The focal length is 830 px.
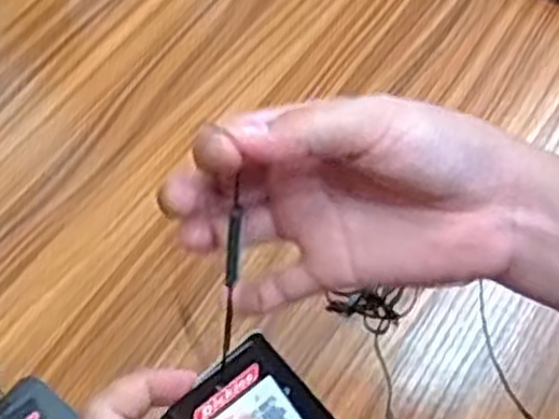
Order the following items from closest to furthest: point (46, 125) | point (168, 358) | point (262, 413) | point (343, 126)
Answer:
point (343, 126) < point (262, 413) < point (168, 358) < point (46, 125)

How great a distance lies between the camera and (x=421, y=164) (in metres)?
0.28

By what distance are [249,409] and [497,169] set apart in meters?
0.13

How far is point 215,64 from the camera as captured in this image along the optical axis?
568 mm

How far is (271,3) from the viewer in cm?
58.9

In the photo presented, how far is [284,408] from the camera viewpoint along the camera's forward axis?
0.32 metres

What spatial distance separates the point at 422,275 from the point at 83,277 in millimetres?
261

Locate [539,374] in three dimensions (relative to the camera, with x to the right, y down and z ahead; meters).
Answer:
(0.139, 0.088, 0.440)

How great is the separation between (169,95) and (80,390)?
202mm

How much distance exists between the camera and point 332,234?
12.27 inches

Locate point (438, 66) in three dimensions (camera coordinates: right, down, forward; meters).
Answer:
(0.106, -0.095, 0.548)

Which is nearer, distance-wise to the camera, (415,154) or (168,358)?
(415,154)

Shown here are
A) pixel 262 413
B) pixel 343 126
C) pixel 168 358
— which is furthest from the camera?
pixel 168 358

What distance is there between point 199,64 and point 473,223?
32.4cm

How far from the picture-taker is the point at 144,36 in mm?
584

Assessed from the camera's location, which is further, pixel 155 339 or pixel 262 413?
pixel 155 339

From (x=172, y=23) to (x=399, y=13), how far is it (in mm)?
158

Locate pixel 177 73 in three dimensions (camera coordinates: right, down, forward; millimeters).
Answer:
(-69, -92, 567)

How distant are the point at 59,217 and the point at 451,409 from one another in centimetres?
26.1

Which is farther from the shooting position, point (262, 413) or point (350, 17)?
point (350, 17)

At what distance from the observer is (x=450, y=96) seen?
53.8 centimetres

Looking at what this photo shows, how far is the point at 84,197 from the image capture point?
0.53 m

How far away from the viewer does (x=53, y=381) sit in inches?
18.52
